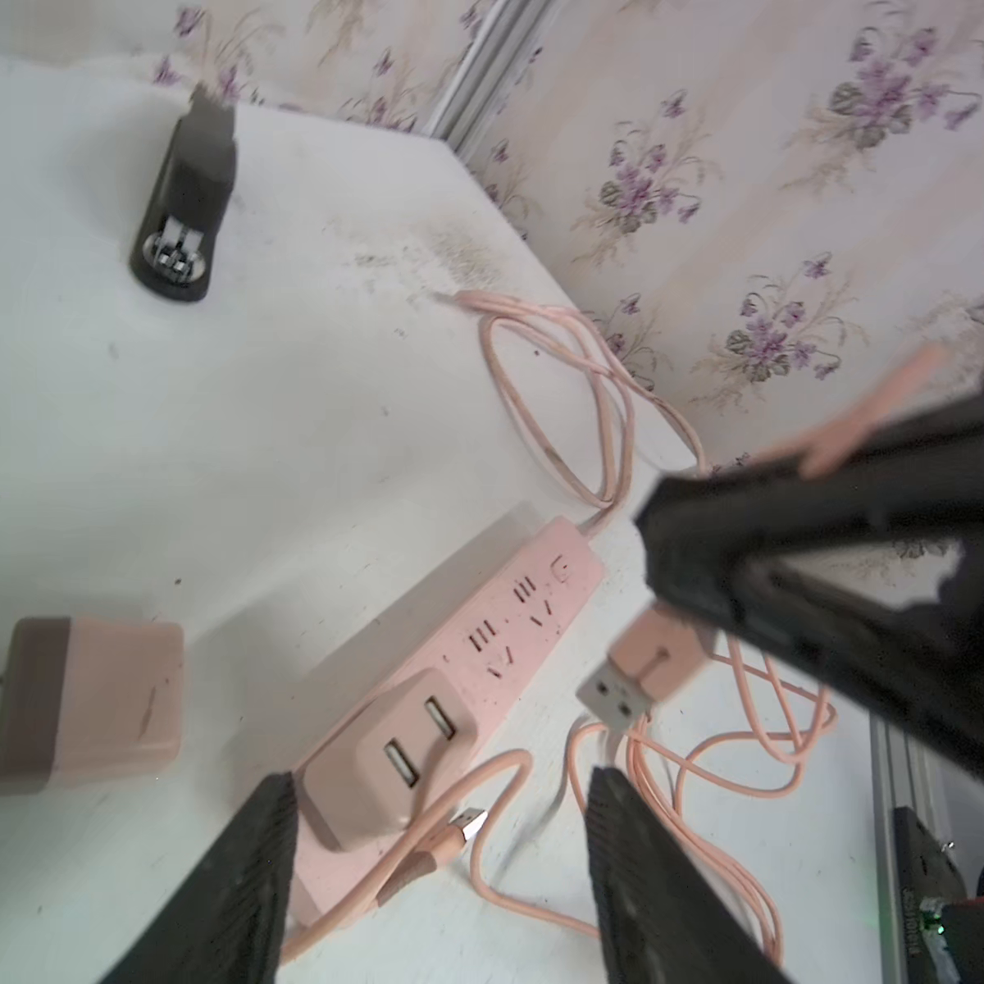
Q1. Suppose the robot is aiming for the black stapler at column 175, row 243 but is positioned above the power strip by mistake. To fix this, should it move right or left?
A1. left

Q2. Is the power strip's center x pixel coordinate greater than the black stapler's?
A2. yes

Q3. If the screen darkens row by row starting at the top, which of the black stapler or the power strip goes dark first?
A3. the black stapler

Q4. If a grayscale depth render shows close things white and distant things black, which would be blacker, the plug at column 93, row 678 or the black stapler?
A4. the black stapler

Q5. If the image is split into two equal columns numbered 0 and 1 from the right, which holds the plug, column 1 or column 0?
A5. column 1

Q6. Looking at a transparency of this image from the side where it reads correctly, is the plug to the right or left?
A6. left

